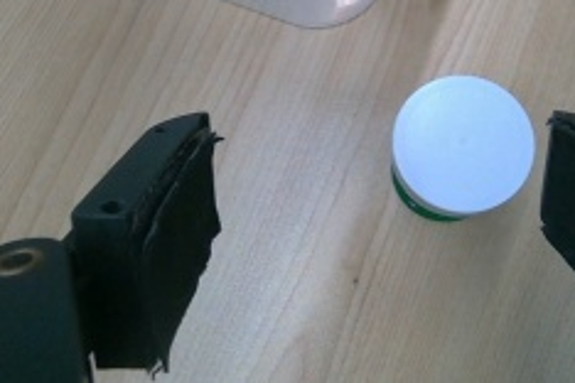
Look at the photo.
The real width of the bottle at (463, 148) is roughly 0.040 m.
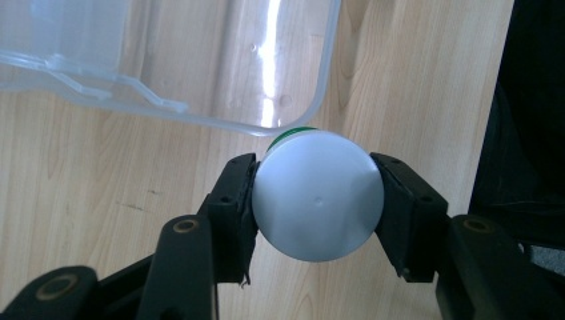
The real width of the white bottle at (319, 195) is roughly 0.040 m.
